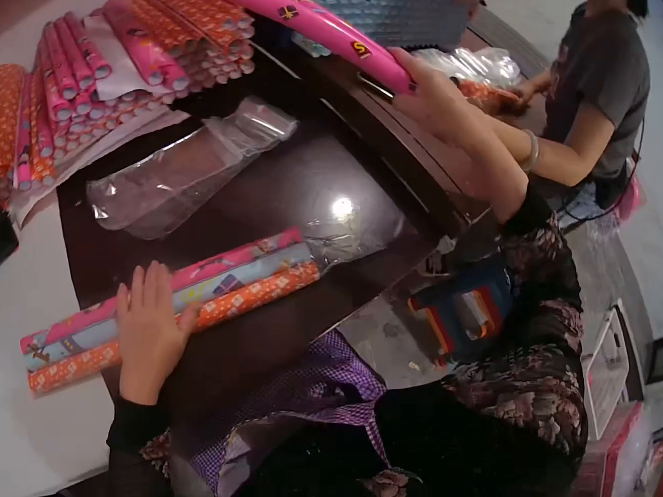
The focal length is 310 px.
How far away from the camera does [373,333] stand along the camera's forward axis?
1.250m

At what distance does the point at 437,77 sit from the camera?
0.285 metres

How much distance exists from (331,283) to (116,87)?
0.508 metres

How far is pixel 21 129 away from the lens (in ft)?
1.176

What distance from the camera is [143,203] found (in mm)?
429

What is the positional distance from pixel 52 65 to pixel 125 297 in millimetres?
496

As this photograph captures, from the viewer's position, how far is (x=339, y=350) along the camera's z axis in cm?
59.8

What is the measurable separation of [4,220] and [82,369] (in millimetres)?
341

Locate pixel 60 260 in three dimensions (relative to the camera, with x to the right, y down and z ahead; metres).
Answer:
(-0.492, 0.012, 0.410)

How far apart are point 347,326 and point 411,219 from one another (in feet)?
2.581

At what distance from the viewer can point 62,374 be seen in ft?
0.907

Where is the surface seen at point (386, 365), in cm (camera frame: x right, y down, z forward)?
(24.6, 48.0, 122.7)

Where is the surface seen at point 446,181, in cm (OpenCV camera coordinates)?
(20.7, -11.9, 51.8)

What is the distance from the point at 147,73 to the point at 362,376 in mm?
647

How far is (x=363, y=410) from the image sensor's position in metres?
0.296

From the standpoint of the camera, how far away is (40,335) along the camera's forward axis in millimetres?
279

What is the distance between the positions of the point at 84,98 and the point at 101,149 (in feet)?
0.419

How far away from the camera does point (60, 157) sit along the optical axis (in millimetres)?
397
